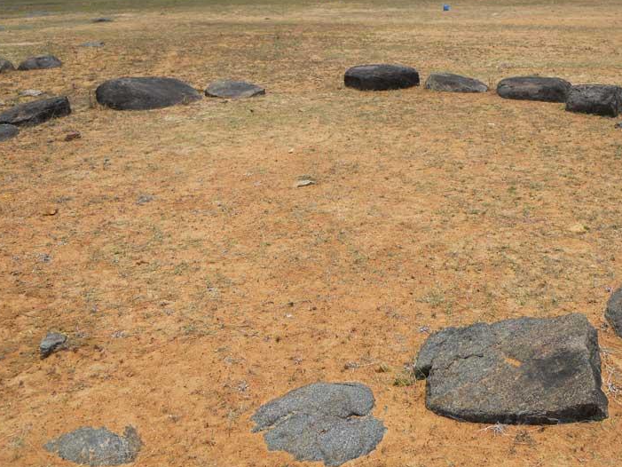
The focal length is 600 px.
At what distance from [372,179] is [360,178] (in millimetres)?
174

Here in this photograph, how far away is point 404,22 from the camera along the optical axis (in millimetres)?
26338

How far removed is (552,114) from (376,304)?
7.68 meters

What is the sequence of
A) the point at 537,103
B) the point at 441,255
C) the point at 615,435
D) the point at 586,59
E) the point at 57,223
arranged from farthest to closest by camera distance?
1. the point at 586,59
2. the point at 537,103
3. the point at 57,223
4. the point at 441,255
5. the point at 615,435

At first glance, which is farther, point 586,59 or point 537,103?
point 586,59

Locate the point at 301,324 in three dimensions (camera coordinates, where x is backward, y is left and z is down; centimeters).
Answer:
(-559, 8, 83)

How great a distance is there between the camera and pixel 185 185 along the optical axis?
29.2 feet

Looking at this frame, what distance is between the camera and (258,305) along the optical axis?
5.89m

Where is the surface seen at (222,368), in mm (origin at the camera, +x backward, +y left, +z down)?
(-5075, 716, 1100)

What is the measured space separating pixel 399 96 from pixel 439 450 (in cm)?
1045

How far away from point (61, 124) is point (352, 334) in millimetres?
9169

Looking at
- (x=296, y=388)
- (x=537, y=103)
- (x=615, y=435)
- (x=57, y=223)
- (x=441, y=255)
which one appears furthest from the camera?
(x=537, y=103)

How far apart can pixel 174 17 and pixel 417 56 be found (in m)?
17.8

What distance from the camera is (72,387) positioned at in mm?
4997

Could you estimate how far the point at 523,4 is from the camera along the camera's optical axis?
1293 inches

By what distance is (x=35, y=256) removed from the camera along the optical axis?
7088 millimetres

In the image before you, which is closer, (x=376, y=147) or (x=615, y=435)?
(x=615, y=435)

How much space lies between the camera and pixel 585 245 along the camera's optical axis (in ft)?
21.3

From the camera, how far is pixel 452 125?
11.1 m

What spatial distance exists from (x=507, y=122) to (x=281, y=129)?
430 centimetres

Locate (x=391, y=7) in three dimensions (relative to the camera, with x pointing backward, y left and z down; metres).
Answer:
(-33.78, -4.67, -13.11)

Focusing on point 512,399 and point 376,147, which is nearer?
point 512,399

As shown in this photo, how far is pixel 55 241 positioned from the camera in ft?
24.2
